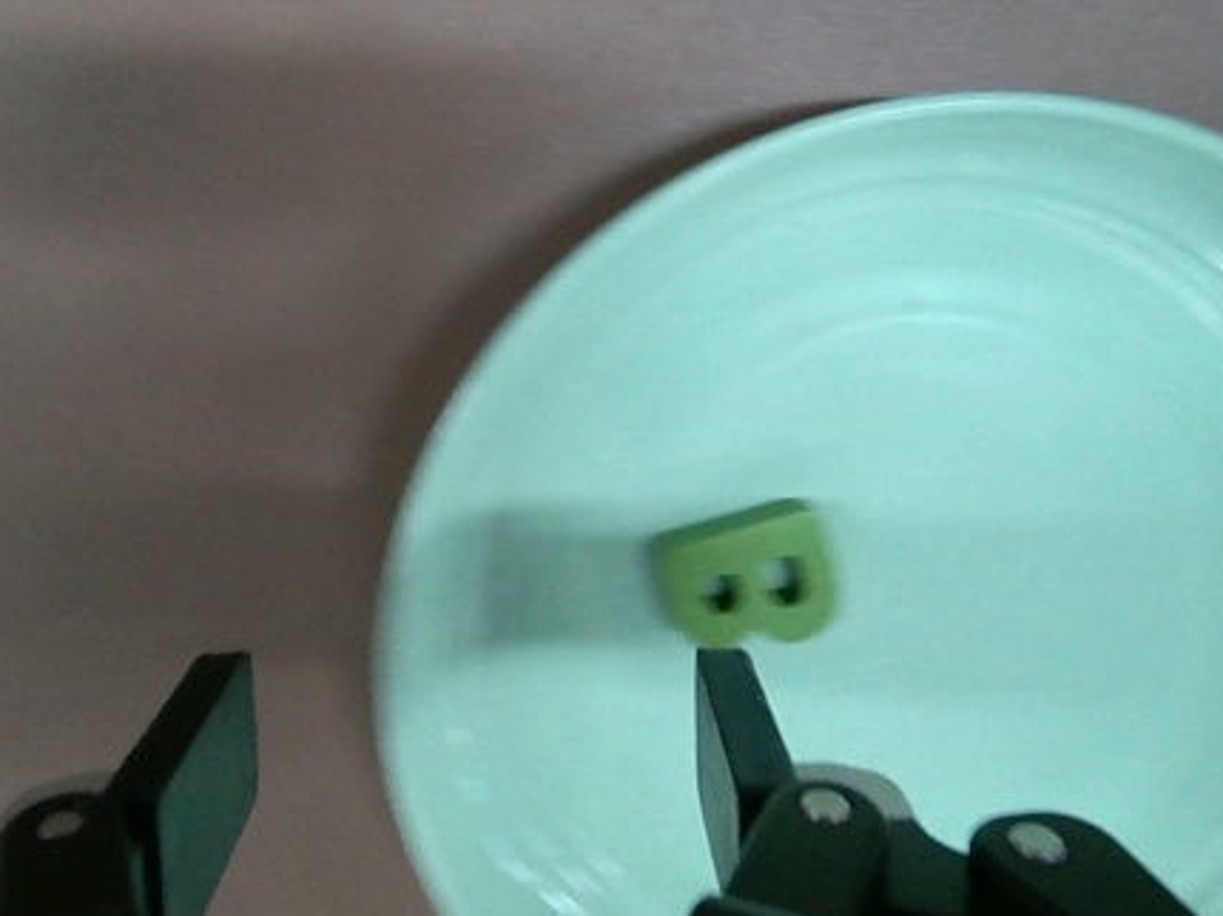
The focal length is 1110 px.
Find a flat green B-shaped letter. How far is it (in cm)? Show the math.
Location: (755, 576)
Opposite edges: (661, 602), (832, 559)
Size in the image = √((832 - 661)² + (602 - 559)²) = 176 px
Physical size ≈ 3.2 cm
Depth = focal length · physical size / size in the image = 1110 · 3.2 / 176 = 20.2 cm
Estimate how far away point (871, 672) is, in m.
0.210
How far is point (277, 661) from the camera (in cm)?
21.1
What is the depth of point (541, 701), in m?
0.206
